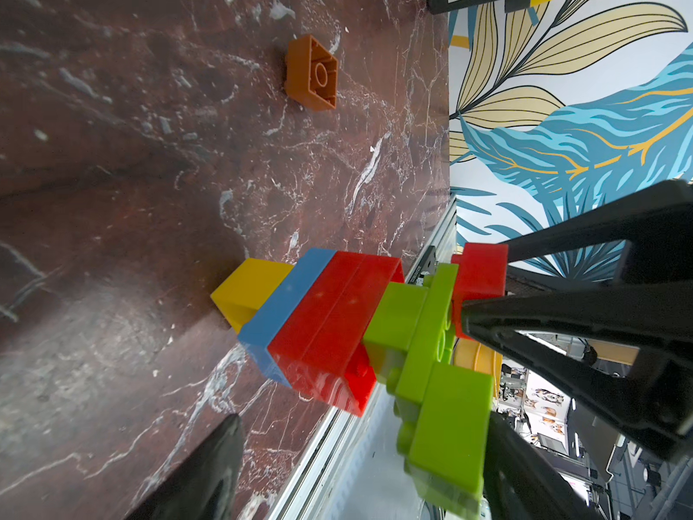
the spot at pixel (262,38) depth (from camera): 0.182 m
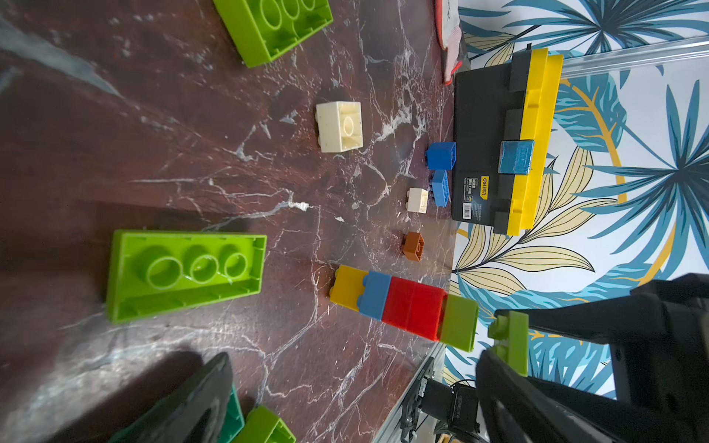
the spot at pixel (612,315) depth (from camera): 0.140 m
